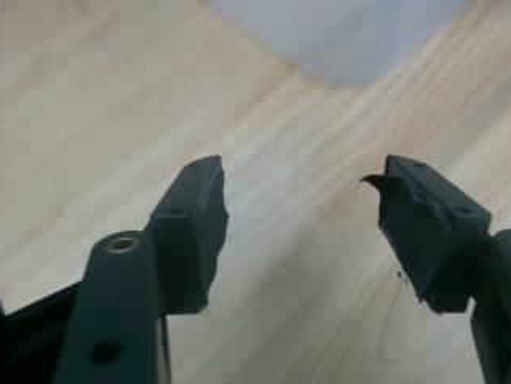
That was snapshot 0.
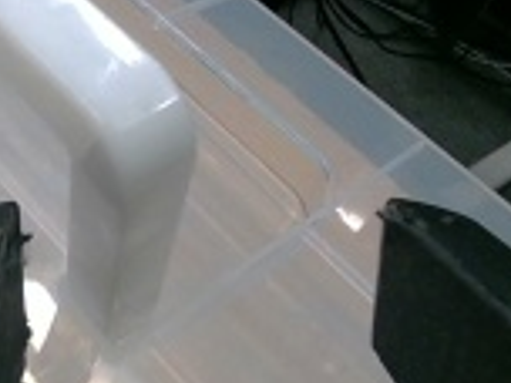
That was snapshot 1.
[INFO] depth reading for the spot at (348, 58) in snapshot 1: 167.5 cm
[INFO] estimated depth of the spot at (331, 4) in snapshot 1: 179.8 cm
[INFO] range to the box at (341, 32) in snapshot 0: 18.3 cm
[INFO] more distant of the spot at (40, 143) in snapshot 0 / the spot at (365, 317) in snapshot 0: The spot at (40, 143) in snapshot 0
